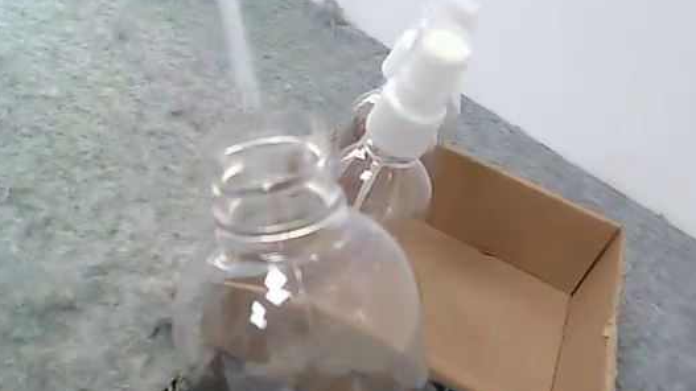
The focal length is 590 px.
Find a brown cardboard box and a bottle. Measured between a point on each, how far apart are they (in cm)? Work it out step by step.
Brown cardboard box: pixel (519, 268), depth ≈ 35.2 cm
Bottle: pixel (384, 178), depth ≈ 21.3 cm
Offset in the image plane ≈ 9.6 cm
Depth offset = 35.2 - 21.3 = 13.9 cm
Straight-line distance = √(offset in the image plane² + depth offset²) = √(9.6² + 13.9²) = 16.9 cm
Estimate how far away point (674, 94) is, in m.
0.42
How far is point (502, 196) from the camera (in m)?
0.33
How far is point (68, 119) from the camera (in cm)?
34.9
